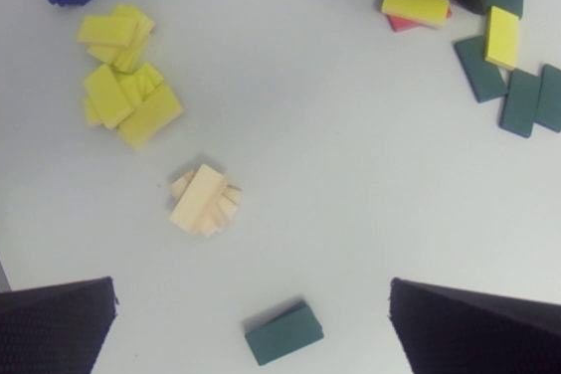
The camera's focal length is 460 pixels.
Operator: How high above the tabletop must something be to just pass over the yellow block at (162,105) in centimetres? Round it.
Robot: Its top is 2 centimetres up.
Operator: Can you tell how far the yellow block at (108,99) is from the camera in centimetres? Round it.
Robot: Close to 28 centimetres.
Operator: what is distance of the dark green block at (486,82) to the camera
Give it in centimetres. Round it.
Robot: About 26 centimetres from the camera.
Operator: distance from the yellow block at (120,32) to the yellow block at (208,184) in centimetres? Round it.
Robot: roughly 12 centimetres
